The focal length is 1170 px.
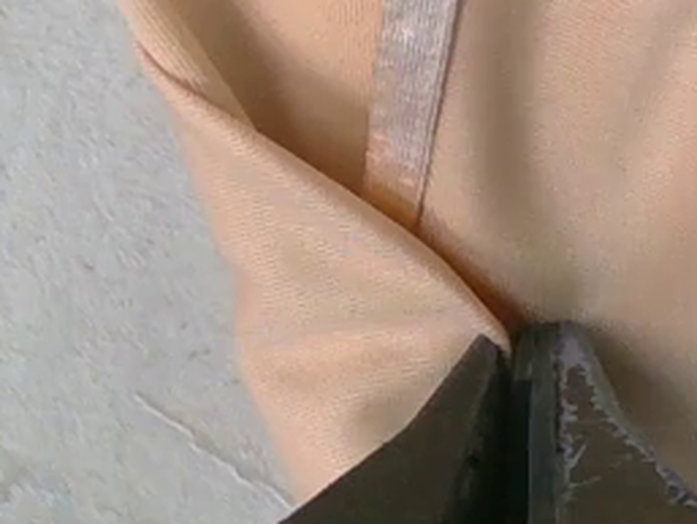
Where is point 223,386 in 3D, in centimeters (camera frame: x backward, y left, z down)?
(-18.1, 1.7, 1.8)

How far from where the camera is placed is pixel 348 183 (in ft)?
0.49

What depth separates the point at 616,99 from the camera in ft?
0.43

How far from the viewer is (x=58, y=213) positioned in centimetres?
18.3

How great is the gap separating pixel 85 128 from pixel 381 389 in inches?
2.32

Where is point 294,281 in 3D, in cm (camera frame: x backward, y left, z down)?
(-15.2, 0.6, 0.2)

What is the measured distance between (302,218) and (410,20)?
0.03m

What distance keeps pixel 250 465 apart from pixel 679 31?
0.312 ft

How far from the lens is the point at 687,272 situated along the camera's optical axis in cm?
13.5

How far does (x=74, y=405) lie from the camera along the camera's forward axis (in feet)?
0.64

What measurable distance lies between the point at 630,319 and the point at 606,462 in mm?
43

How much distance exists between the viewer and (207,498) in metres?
0.19

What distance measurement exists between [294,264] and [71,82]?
47 millimetres

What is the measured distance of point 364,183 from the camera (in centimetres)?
14.7

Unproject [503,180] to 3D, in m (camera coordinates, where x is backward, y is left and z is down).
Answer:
(-0.139, -0.019, -0.010)

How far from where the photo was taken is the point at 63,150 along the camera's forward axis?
0.18 m

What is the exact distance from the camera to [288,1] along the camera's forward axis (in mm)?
146

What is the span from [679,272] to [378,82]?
0.04 meters
